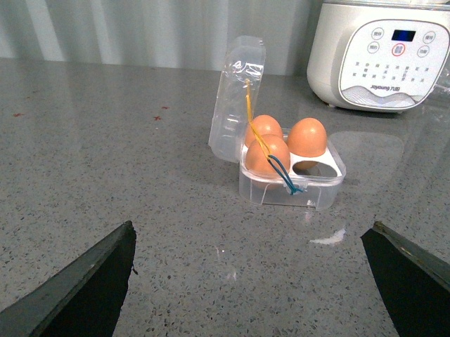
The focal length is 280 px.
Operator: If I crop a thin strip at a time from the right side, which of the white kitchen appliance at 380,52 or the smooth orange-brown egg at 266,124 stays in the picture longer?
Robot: The smooth orange-brown egg
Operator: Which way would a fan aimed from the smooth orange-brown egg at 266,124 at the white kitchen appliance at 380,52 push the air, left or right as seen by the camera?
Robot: Right
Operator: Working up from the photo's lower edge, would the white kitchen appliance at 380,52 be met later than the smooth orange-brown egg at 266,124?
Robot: Yes
